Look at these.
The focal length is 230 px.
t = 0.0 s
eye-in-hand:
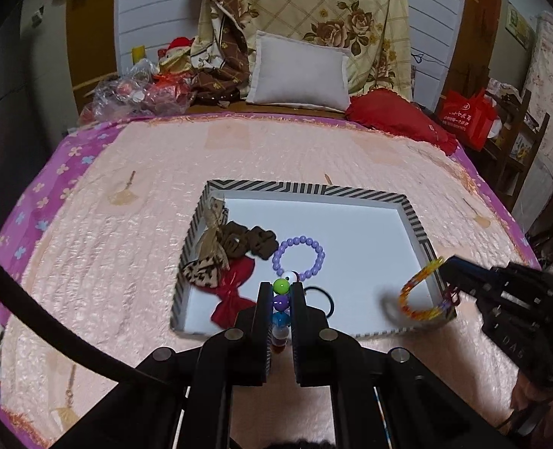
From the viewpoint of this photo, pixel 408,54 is 69.1 cm away.
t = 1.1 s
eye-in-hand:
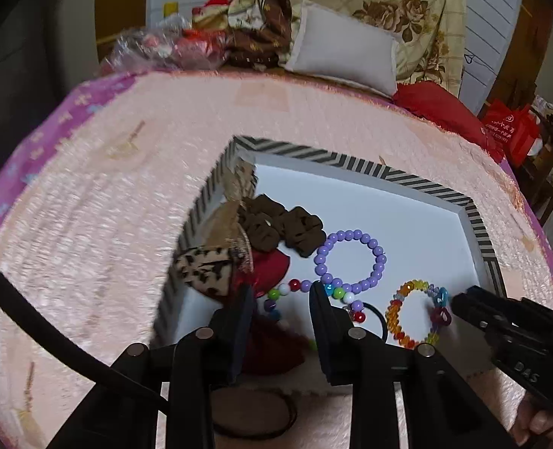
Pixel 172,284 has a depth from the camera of 14.2 cm.
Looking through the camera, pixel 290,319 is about 16.4 cm away.
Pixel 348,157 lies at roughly 24.1 cm from the camera.
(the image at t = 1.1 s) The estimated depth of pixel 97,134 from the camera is 28.5 cm.
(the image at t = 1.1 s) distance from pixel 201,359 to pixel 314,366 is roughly 10.8 cm
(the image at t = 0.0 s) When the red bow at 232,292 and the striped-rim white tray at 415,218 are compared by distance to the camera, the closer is the red bow.
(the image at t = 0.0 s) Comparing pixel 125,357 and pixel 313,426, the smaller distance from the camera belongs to pixel 313,426.
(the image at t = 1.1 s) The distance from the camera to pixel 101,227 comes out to 19.2 cm.
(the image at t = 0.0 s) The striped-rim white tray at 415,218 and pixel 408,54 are 90.2 cm apart.
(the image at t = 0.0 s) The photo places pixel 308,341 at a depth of 7.5 cm.
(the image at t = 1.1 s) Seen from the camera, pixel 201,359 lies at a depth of 6.8 cm.
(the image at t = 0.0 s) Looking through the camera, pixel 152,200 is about 35.3 cm away.
